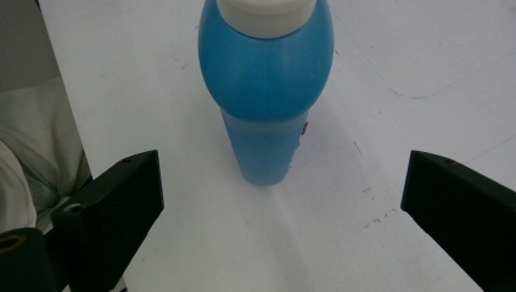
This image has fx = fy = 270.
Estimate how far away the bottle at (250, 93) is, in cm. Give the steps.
True span: about 4.1 cm
Opposite edges: (209, 93), (320, 93)
Span in the image = 320 - 209 = 111 px
Depth = focal length * true span / span in the image = 270 * 4.1 / 111 = 10.0 cm
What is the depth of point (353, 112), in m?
0.263
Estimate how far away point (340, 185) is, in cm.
24.3
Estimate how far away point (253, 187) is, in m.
0.244
